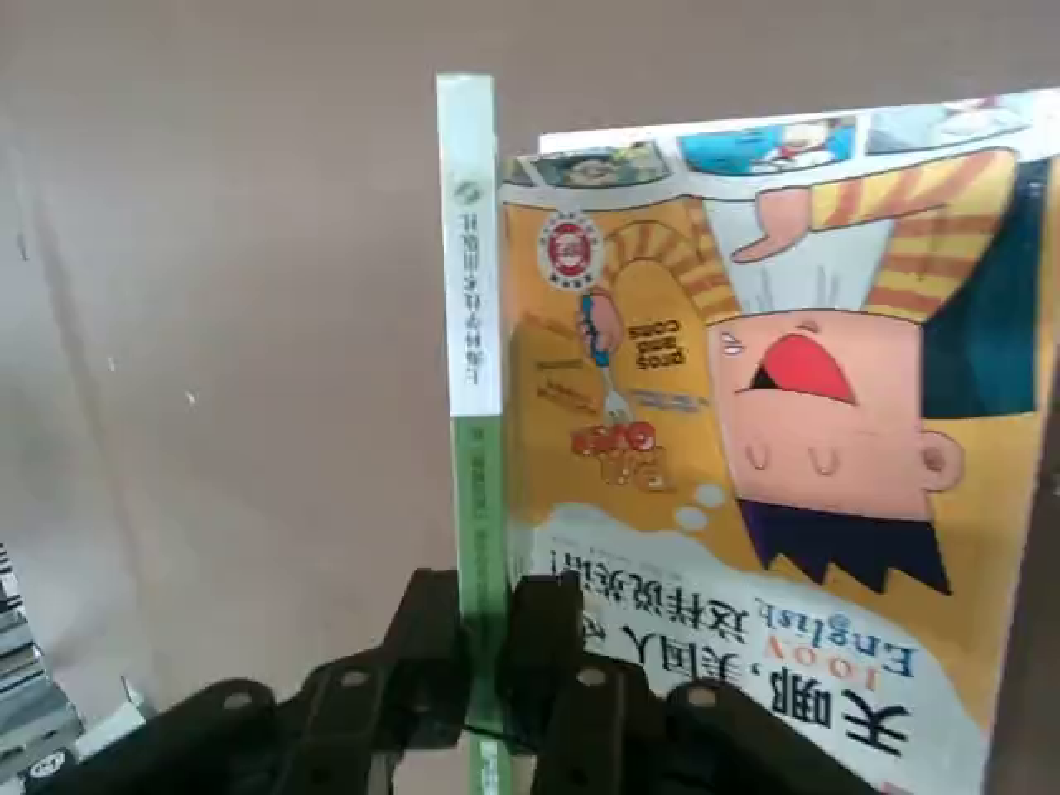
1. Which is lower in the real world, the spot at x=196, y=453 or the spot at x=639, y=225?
It's the spot at x=196, y=453.
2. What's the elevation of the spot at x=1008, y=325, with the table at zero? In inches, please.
Its height is 1.0in.
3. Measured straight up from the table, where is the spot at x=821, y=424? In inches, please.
It's 1.0in up.
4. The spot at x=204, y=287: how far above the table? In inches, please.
Its height is 0.0in.
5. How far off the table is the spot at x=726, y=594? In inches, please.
Its height is 1.0in.
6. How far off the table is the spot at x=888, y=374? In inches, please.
Its height is 1.0in.
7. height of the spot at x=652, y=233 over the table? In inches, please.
Its height is 1.0in.
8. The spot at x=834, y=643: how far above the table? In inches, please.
Its height is 1.0in.
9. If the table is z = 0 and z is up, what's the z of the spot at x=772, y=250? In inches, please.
Its height is 1.0in.
